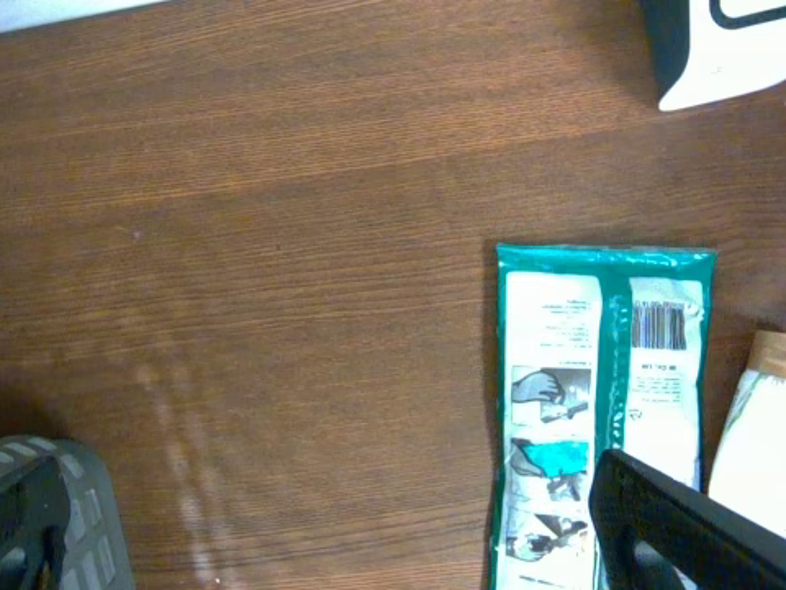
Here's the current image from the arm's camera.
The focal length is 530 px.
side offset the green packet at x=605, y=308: 17.8 cm to the right
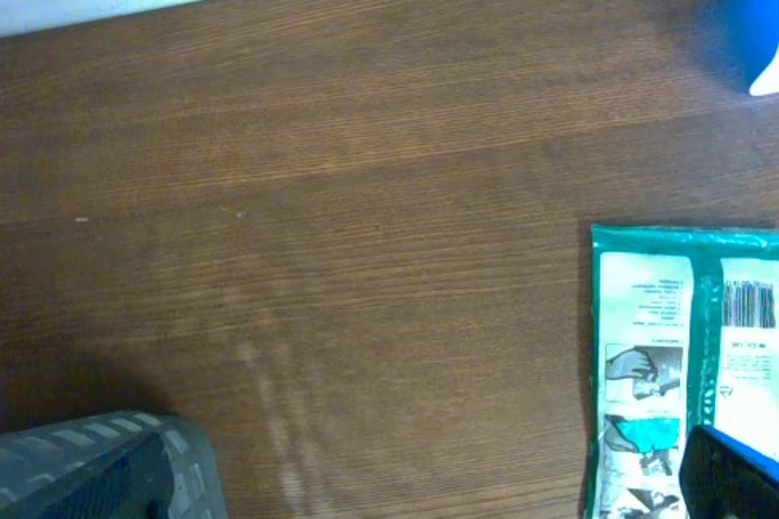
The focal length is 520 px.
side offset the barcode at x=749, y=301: 21.4 cm to the right
